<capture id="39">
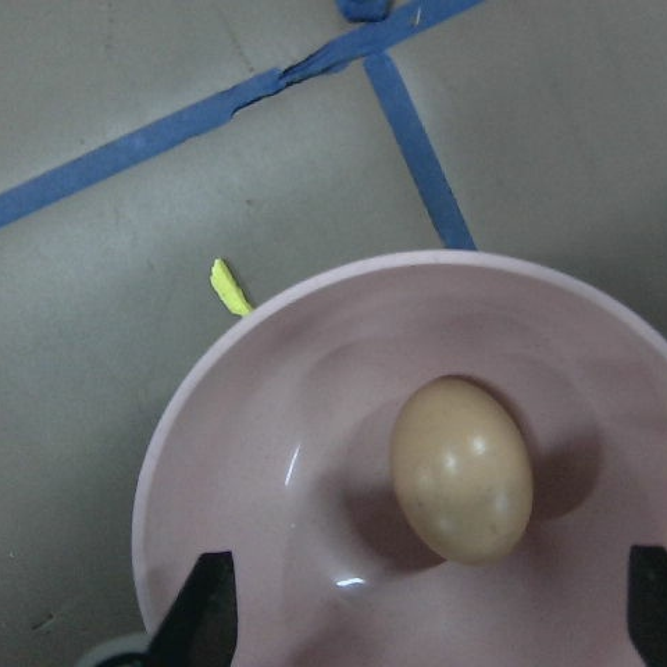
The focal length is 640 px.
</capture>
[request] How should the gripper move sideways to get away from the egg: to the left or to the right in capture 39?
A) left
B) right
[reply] A
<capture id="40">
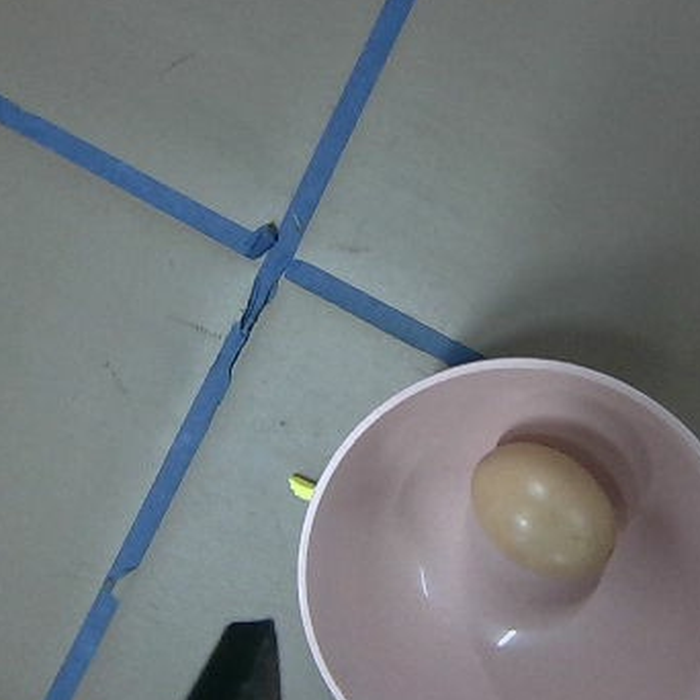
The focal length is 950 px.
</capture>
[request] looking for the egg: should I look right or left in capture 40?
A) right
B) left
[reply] A
